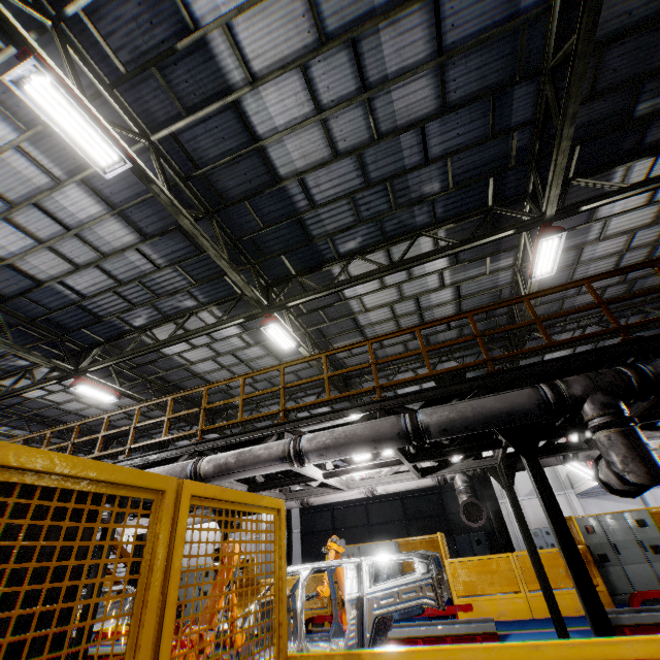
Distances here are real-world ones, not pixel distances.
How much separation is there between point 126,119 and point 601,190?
445 inches

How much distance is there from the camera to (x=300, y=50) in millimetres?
5734

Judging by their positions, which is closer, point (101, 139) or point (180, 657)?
point (180, 657)

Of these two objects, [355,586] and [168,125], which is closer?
[355,586]

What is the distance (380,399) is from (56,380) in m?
12.0

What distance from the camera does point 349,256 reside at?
965 centimetres

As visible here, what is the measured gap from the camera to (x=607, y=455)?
4.18 metres

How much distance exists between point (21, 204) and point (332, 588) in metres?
11.0

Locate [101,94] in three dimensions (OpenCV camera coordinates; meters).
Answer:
(-4.10, -4.23, 5.92)

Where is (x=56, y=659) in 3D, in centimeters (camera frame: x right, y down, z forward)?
(-80, 96, 96)

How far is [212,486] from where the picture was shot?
161 centimetres

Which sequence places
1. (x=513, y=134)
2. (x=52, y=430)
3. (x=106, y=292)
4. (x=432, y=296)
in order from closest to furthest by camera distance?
(x=513, y=134)
(x=52, y=430)
(x=106, y=292)
(x=432, y=296)

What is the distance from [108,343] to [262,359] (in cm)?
562

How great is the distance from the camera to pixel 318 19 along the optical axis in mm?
5375

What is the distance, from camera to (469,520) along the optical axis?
7742 mm

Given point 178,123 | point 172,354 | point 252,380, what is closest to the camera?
point 178,123

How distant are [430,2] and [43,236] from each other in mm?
9731

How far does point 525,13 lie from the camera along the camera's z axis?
18.5ft

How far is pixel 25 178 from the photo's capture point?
7062mm

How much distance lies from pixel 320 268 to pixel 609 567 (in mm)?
12606

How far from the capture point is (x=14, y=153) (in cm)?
663

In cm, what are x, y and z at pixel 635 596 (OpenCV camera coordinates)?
(677, 590, 730)

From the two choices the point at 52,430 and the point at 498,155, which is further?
the point at 52,430
